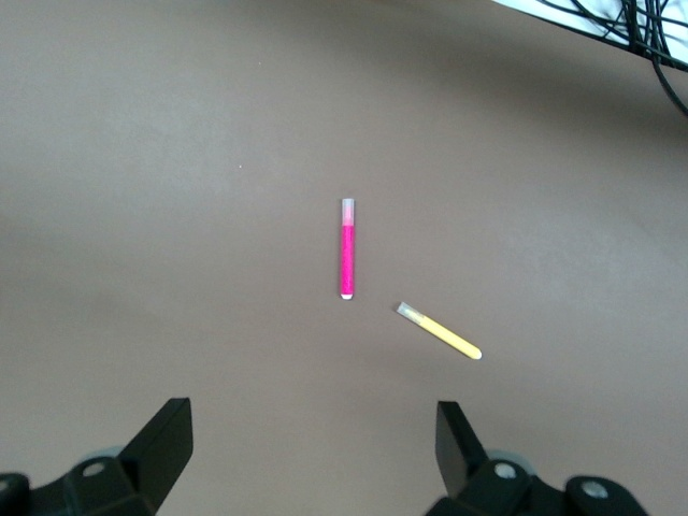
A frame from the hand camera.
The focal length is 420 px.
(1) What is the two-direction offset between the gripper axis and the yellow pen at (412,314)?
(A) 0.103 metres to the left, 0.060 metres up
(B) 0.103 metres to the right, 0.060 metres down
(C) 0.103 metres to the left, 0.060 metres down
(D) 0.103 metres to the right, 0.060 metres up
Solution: B
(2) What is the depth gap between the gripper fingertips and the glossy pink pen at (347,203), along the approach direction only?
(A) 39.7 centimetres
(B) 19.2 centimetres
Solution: A
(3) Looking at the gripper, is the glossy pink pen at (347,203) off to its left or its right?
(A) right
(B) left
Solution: A
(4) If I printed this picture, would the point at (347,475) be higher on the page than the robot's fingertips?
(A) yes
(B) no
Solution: B
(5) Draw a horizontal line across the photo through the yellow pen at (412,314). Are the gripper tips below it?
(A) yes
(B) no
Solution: A
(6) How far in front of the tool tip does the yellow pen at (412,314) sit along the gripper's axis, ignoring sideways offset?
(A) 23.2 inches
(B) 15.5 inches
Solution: B
